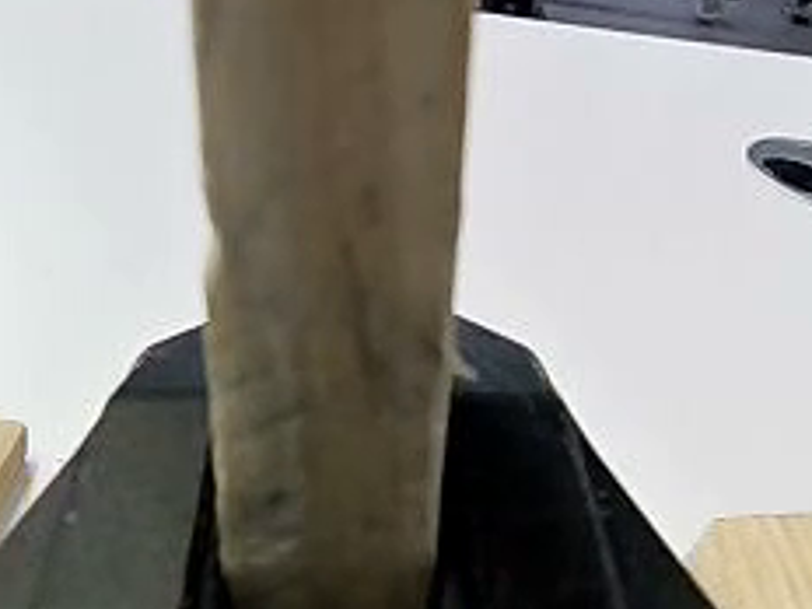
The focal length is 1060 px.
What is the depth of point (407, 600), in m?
0.063
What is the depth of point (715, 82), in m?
0.468
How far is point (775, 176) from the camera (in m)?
0.398
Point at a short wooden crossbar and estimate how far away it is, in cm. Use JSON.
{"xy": [330, 36], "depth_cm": 5.1}
